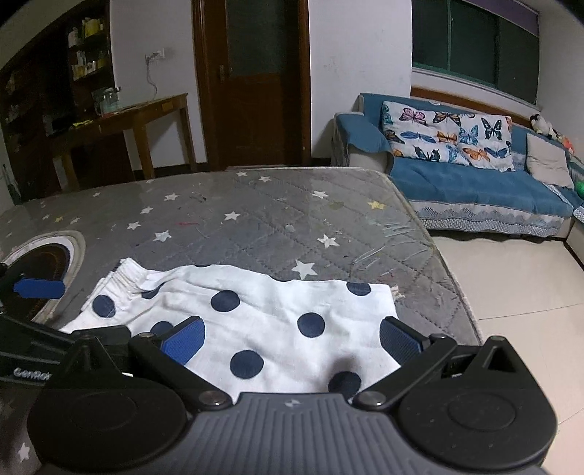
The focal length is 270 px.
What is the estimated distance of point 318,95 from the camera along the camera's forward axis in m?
1.77

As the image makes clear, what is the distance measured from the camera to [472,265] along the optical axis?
1224mm

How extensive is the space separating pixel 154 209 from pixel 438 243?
1.43 m

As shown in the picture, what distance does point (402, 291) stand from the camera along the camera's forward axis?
0.24 meters

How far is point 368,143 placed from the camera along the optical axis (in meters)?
1.18

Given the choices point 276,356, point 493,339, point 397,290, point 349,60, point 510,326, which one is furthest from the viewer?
point 349,60

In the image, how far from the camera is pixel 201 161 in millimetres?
2158

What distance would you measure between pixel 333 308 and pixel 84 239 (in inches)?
15.59

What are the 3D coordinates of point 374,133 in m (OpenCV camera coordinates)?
(0.416, -0.607, 1.236)

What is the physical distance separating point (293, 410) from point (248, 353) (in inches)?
4.73

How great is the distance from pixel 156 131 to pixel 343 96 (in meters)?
1.58

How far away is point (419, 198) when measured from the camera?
1273 millimetres

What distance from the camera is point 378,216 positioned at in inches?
13.76

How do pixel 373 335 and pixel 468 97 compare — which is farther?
pixel 468 97

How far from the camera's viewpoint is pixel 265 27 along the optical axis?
1619 mm

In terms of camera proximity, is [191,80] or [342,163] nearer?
[342,163]

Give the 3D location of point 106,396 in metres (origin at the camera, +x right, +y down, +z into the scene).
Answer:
(-0.044, 0.034, 0.046)

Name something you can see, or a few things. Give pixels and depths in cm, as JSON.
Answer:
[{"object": "grey star-print table cover", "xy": [256, 219], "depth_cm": 35.3}, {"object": "garment", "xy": [234, 322], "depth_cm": 17.7}]
